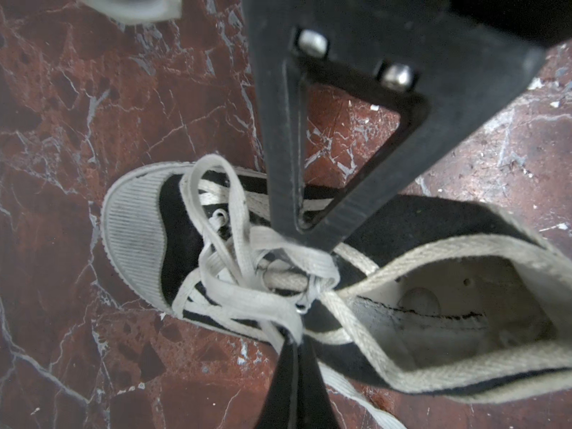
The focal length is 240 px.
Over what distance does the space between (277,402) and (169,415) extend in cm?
19.4

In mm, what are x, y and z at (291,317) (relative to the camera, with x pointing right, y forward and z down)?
(2, 95, 38)

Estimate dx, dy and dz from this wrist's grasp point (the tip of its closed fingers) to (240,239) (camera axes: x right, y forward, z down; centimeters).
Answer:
(-2.4, 1.3, -4.0)

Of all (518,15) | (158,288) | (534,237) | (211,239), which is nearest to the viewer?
(518,15)

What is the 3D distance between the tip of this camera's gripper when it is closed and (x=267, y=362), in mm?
99

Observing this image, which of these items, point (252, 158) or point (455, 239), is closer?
point (455, 239)

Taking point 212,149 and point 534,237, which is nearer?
point 534,237

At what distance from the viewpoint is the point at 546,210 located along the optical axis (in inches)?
5.26

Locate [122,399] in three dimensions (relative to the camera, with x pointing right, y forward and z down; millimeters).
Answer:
(-134, 206, 143)

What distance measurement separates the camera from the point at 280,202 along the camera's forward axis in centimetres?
8.1

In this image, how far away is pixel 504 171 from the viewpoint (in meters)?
0.136

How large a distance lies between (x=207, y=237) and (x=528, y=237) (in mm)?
130

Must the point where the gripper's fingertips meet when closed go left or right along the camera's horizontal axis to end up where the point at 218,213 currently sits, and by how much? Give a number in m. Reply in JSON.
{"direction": "left", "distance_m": 0.039}

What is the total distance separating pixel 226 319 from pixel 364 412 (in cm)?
12.2

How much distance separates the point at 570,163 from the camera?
0.423ft

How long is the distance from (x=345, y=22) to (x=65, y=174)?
231 mm

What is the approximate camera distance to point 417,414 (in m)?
0.161

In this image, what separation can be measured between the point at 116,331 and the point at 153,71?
0.615 feet

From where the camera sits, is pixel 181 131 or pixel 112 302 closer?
pixel 181 131

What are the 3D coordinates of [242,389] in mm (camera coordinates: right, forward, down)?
(-32, 184, 123)

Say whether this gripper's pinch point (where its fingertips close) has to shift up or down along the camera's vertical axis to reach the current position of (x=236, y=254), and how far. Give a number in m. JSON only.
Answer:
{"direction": "up", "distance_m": 0.034}

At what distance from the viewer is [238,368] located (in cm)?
18.3

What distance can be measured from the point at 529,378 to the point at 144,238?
0.181 meters

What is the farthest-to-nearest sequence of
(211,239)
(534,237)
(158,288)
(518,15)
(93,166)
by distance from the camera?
(93,166) > (158,288) > (211,239) > (534,237) > (518,15)

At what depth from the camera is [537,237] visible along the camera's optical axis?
78 mm

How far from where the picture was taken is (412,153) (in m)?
0.059

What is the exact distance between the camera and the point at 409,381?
88 millimetres
